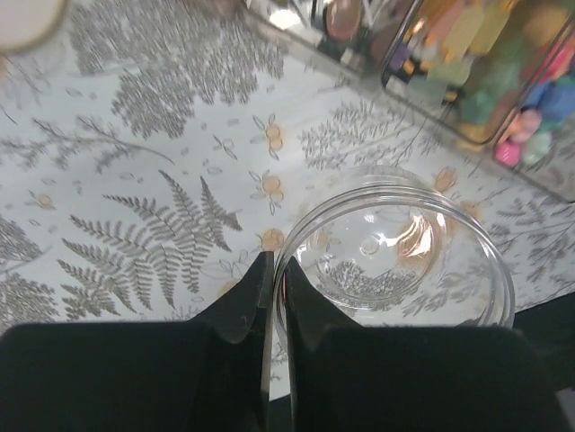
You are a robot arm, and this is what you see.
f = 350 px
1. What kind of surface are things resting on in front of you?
They are on a white surface printed with grey ferns, leaves and small orange-tan flowers.
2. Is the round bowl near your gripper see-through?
Yes, the bowl is clear and the patterned surface shows through it.
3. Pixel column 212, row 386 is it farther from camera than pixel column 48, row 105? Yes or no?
No
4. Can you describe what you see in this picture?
Dark gripper fingers are at the rim of a clear round bowl over a white botanical-patterned surface, with a clear divided container of colourful small items at the top right and part of a pale round object at the top left.
